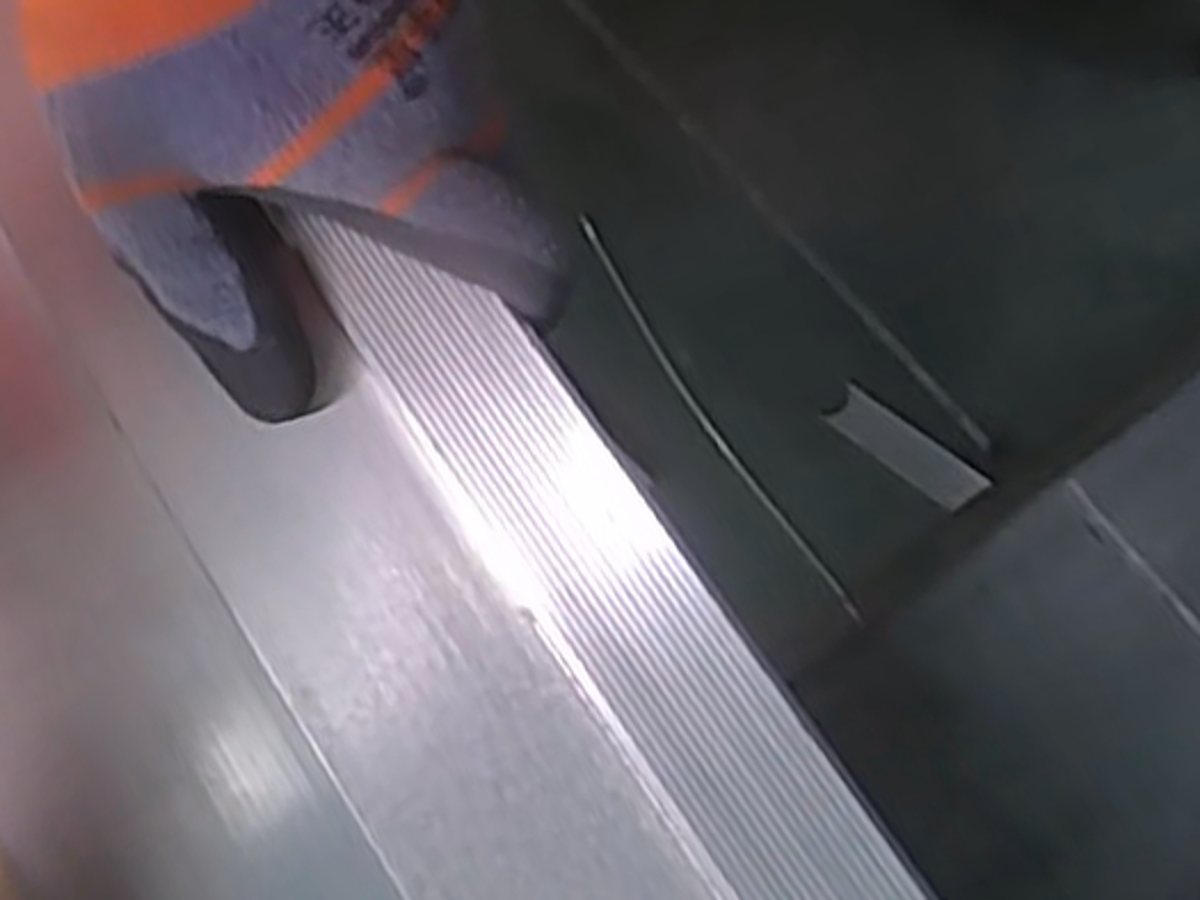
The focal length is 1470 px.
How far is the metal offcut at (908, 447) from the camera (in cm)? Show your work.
Edges: (840, 405), (974, 498)
True span ≈ 9.6 cm
Apparent span = √((974 − 840)² + (498 − 405)²) = 163 px
Distance from the camera = focal length × true span / apparent span = 1470 × 9.6 / 163 = 86.6 cm
